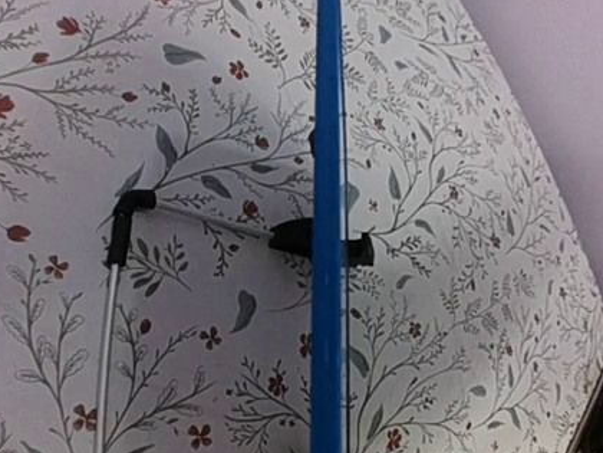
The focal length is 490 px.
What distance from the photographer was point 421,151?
453mm

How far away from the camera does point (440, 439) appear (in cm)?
34.2

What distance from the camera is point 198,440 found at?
0.776ft

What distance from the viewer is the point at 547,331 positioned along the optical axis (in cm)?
50.2

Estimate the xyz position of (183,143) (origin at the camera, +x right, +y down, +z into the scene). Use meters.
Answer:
(-0.073, -0.052, 0.295)

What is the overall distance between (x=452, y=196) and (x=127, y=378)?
349 millimetres

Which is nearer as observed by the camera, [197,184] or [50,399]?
[50,399]

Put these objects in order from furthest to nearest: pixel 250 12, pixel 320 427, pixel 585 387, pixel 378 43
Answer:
pixel 585 387 → pixel 378 43 → pixel 250 12 → pixel 320 427

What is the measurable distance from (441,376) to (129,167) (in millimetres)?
277

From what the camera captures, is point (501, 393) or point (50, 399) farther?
point (501, 393)

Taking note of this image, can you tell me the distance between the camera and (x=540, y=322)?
0.495 m

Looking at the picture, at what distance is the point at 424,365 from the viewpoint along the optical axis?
14.10 inches

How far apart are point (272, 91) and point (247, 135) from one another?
51 millimetres

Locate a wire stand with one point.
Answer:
(109, 348)

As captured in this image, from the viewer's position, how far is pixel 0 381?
0.189 metres

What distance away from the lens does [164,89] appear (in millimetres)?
299

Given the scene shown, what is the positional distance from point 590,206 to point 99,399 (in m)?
0.735

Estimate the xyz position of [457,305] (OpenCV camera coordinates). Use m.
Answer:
(0.136, 0.068, 0.408)
